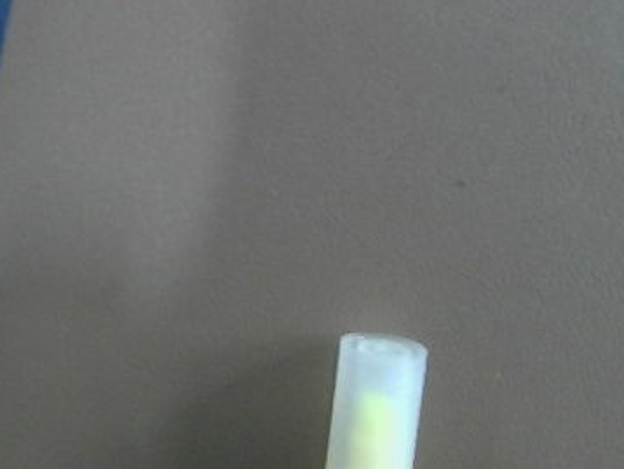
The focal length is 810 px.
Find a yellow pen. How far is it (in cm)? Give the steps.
Pixel: (380, 368)
Endpoints: (329, 448), (412, 458)
Span in the image = sqrt((412 - 329)^2 + (458 - 448)^2) = 84 px
Real span: about 1.5 cm
Depth = focal length * real span / span in the image = 810 * 1.5 / 84 = 14.5 cm
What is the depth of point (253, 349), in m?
0.15
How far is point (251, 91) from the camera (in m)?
0.15
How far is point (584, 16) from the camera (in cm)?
15.0
